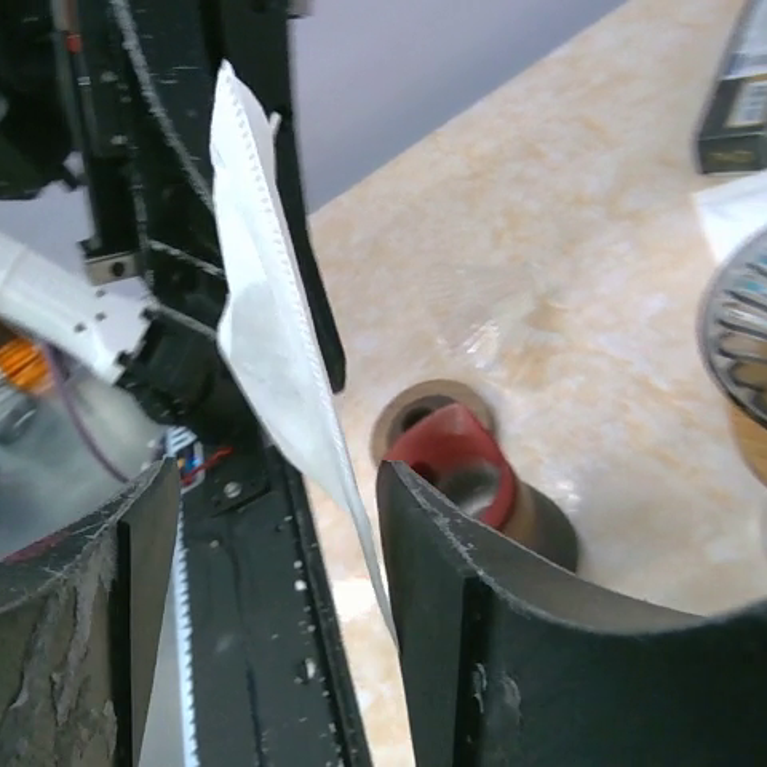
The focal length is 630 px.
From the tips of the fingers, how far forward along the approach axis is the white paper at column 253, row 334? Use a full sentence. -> Moving straight along its axis, the tool tip reaches the level of the white paper at column 253, row 334 after 4 centimeters.
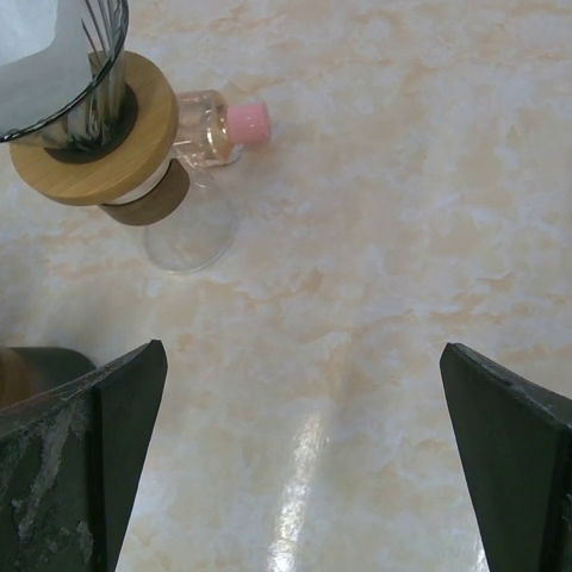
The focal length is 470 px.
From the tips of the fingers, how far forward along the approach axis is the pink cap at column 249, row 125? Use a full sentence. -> Moving straight along its axis, the tool tip reaches the level of the pink cap at column 249, row 125 after 27 centimeters.
